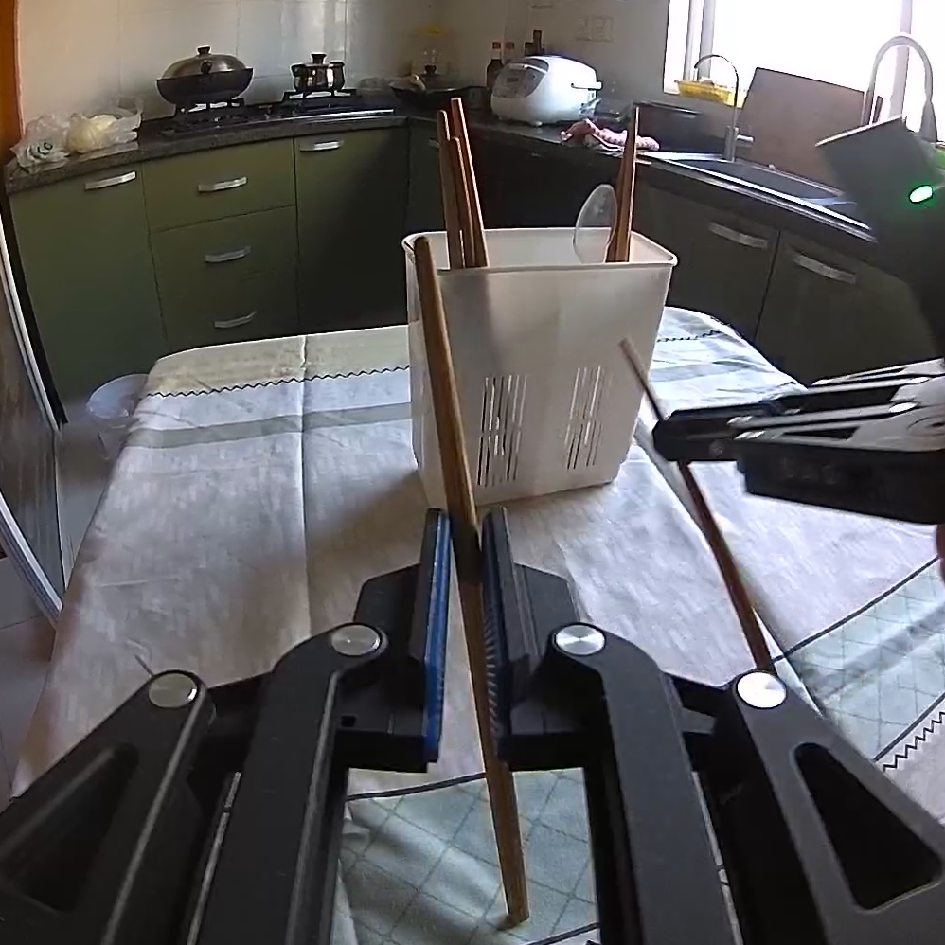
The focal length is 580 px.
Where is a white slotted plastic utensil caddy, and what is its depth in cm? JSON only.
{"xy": [548, 395], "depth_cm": 32.3}
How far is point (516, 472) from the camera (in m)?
0.351
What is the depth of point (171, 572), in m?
0.296
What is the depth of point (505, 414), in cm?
32.3
